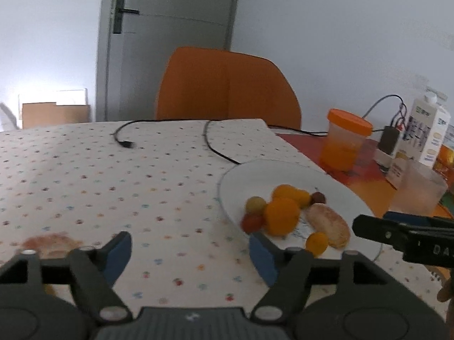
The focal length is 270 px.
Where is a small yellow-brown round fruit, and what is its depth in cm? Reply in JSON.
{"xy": [256, 205], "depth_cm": 29.1}
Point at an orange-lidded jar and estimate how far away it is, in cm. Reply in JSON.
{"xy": [349, 131], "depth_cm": 43.9}
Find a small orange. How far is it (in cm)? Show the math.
Position in the image: (282, 212)
Edges: (282, 197), (282, 236)
Size in the image = 236 − 197 = 39 px
Real size ≈ 4.2 cm
Depth = focal length × real size ÷ size in the image = 270 × 4.2 ÷ 39 = 29.1 cm
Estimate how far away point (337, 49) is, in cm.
89.6
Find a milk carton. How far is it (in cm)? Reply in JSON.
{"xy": [414, 147], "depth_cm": 39.9}
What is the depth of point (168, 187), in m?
0.345
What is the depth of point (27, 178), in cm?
31.2
